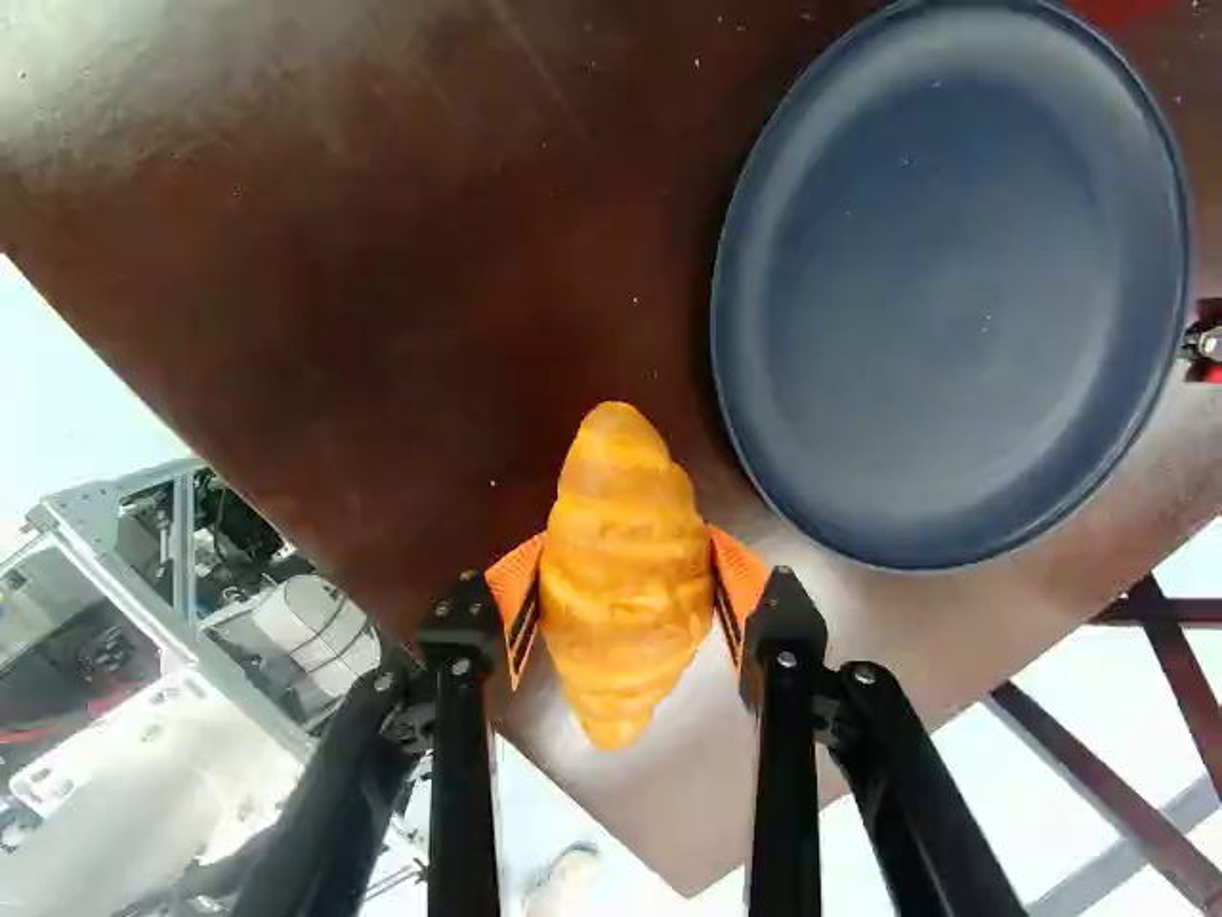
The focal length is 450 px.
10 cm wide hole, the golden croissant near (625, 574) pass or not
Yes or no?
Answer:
yes
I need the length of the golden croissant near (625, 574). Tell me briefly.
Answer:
13.1 cm or so.
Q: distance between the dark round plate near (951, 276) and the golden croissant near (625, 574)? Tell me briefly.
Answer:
Estimated: 21.8 cm.
